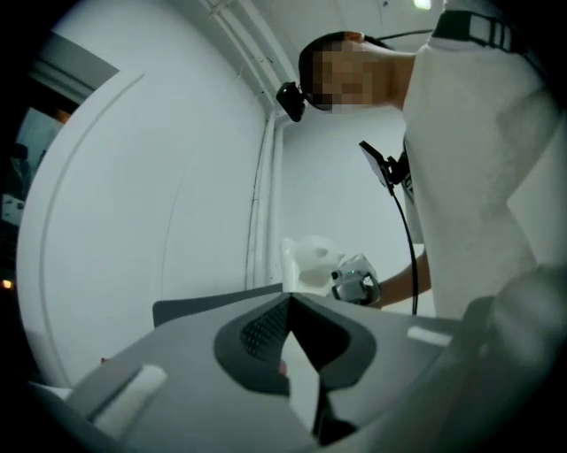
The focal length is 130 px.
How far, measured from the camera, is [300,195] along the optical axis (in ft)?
3.966

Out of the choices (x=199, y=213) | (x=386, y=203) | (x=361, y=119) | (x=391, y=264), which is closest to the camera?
(x=199, y=213)

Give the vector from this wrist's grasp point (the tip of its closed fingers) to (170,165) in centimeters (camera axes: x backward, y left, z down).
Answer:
(-34.5, 51.7, -32.9)

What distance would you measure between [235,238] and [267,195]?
0.493 metres

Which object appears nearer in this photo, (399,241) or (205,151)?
(205,151)

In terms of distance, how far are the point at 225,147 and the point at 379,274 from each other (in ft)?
4.530

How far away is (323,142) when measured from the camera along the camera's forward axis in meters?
1.291

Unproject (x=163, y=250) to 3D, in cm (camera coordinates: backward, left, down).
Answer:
(-42.5, 49.1, 9.7)

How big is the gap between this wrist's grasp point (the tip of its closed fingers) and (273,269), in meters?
0.873

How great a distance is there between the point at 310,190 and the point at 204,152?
89.2cm

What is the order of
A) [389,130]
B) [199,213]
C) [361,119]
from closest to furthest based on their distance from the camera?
[199,213], [389,130], [361,119]

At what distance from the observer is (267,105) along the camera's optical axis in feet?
3.852

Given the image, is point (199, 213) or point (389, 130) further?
point (389, 130)

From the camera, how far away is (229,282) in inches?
28.07

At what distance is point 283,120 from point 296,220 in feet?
4.069

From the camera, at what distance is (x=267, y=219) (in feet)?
3.551

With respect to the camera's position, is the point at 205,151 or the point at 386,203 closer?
the point at 205,151

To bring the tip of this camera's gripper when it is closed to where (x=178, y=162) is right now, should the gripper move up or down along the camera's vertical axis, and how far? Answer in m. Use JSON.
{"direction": "up", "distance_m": 0.354}

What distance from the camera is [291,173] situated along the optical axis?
1.312m

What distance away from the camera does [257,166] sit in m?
1.049

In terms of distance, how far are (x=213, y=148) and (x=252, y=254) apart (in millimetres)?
696

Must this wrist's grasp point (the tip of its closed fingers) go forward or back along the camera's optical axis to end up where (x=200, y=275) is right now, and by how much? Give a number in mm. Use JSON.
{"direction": "forward", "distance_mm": 456}

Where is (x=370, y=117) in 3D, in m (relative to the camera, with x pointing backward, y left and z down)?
(-1.168, -1.022, -1.318)

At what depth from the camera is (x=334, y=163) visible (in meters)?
1.184

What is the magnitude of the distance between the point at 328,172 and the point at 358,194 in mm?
355

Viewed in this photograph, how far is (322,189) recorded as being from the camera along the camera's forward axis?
1.154m

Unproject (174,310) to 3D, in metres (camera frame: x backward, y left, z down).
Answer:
(-0.257, 0.290, 0.222)
